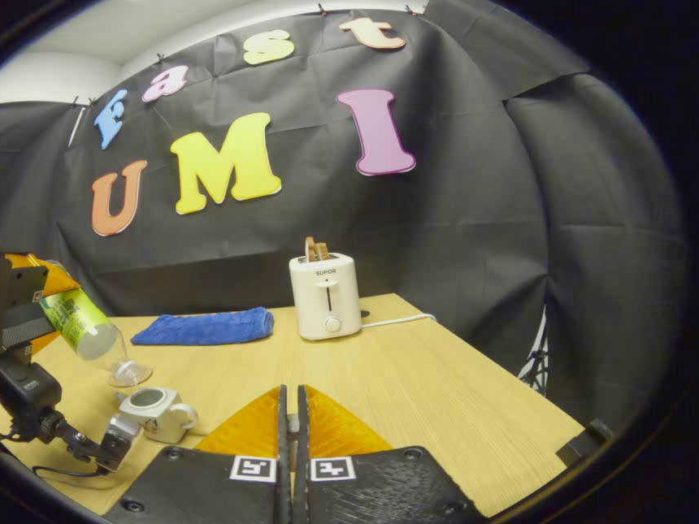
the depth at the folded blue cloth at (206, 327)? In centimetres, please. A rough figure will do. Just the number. 51
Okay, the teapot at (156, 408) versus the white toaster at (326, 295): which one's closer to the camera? teapot
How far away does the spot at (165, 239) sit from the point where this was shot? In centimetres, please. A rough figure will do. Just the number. 66
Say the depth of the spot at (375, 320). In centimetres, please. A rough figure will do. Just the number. 55
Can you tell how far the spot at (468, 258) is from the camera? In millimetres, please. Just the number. 654
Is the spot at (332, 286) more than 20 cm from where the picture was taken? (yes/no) yes
